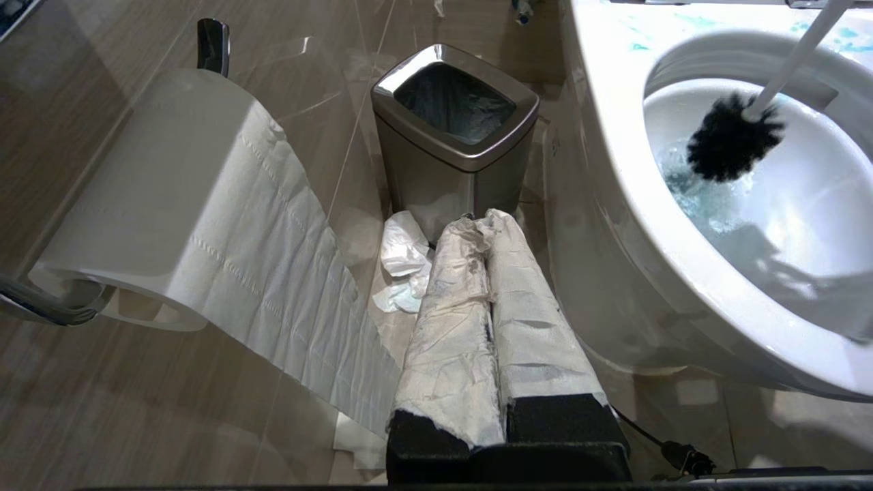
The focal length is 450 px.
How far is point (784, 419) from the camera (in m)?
0.70
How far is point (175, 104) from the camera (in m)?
0.19
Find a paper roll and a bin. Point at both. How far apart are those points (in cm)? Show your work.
Paper roll: pixel (156, 197), depth ≈ 16.4 cm
Bin: pixel (453, 146), depth ≈ 60.3 cm
Difference in the image plane ≈ 17.3 cm
Depth difference = 60.3 - 16.4 = 43.9 cm
Total distance = sqrt(difference in the image plane^2 + depth difference^2) = sqrt(17.3^2 + 43.9^2) = 47.2 cm
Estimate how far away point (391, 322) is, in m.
0.78
